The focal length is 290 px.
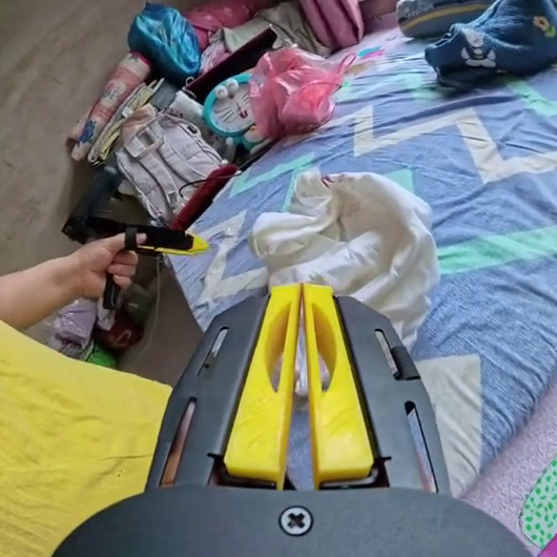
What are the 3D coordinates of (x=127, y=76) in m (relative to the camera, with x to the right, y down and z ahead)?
(-0.867, -1.153, 1.342)

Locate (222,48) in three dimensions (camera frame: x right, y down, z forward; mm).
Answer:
(-349, -1370, 1451)

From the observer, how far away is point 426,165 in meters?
0.492

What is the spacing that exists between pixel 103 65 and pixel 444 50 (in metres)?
2.255

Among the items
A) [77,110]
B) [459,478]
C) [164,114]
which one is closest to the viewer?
[459,478]

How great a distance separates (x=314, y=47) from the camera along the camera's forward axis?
59.67 inches

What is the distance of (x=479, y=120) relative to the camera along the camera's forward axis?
0.471 metres

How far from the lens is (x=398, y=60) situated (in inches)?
33.99

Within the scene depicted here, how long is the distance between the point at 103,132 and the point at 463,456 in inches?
77.87

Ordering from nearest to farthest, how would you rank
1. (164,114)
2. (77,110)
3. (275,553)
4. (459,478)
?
(275,553), (459,478), (164,114), (77,110)

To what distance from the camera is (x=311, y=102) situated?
32.26 inches

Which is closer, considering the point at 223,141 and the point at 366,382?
the point at 366,382

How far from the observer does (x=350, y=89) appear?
916 millimetres

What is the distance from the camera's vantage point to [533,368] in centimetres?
22.7

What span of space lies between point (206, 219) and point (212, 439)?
911 mm

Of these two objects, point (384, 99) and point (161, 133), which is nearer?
point (384, 99)

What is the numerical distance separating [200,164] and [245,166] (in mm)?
183

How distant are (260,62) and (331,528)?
3.807 ft

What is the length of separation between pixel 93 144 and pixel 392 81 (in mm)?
1620

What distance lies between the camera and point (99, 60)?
5.242 ft

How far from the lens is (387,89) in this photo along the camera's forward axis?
763 millimetres

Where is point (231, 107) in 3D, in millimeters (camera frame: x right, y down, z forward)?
(-196, -697, 1092)

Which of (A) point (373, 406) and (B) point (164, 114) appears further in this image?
(B) point (164, 114)
